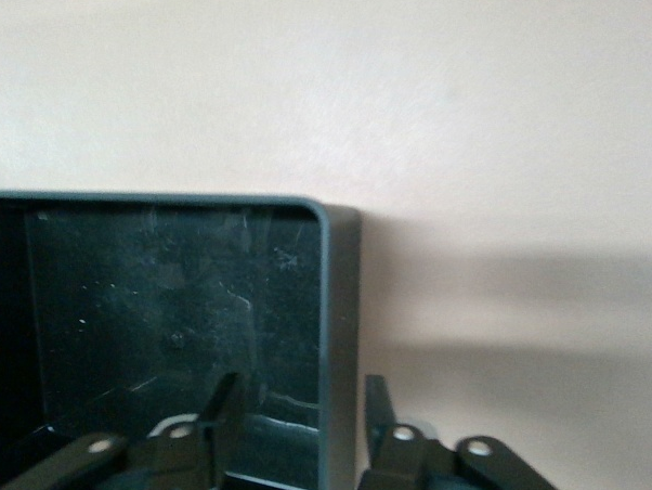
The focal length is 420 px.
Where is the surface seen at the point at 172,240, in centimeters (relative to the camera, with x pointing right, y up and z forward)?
(-11.2, 0.4, 30.9)

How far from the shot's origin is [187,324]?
314 mm

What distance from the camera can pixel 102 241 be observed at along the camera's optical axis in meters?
0.329

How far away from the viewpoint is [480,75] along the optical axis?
24.2 centimetres

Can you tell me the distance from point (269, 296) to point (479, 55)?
0.200 meters

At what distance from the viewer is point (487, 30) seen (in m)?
0.238

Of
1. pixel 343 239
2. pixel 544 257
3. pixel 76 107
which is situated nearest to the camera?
pixel 343 239

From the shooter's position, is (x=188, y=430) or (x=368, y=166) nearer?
(x=188, y=430)

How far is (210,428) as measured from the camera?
121 mm

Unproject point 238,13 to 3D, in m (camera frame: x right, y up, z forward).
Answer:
(-0.059, 0.157, 0.284)

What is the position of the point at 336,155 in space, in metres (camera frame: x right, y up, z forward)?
(0.007, 0.058, 0.275)

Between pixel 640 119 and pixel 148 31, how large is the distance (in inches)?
12.73

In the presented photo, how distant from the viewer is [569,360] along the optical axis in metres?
0.245

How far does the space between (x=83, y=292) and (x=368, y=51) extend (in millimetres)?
286

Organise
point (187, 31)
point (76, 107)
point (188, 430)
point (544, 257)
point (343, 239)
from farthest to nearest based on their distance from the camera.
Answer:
point (76, 107) → point (187, 31) → point (544, 257) → point (343, 239) → point (188, 430)

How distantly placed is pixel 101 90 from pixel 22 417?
0.897ft

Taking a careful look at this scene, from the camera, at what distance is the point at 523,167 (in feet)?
0.789

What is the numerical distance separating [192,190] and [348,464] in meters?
0.216

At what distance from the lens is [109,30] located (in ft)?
1.042

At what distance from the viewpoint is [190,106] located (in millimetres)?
304

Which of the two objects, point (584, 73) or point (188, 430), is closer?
point (188, 430)

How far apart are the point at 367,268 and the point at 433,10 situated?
0.162 m

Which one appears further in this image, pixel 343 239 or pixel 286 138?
pixel 286 138
